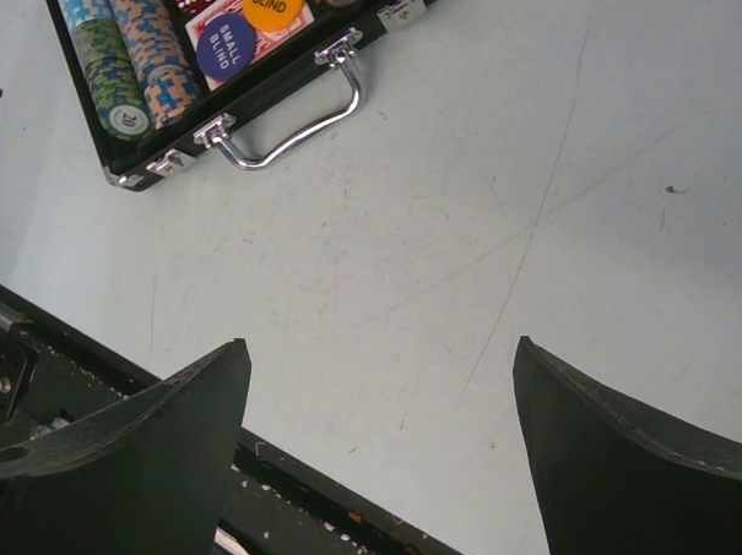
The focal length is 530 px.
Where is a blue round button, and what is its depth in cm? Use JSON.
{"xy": [226, 45], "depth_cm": 36.8}
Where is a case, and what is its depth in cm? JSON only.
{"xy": [320, 49], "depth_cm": 33.6}
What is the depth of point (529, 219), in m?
0.32
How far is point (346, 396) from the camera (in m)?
0.36
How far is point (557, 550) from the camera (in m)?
0.11
